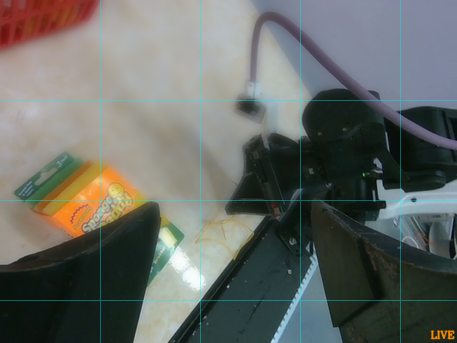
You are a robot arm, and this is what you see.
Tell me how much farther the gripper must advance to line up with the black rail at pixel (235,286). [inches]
2.2
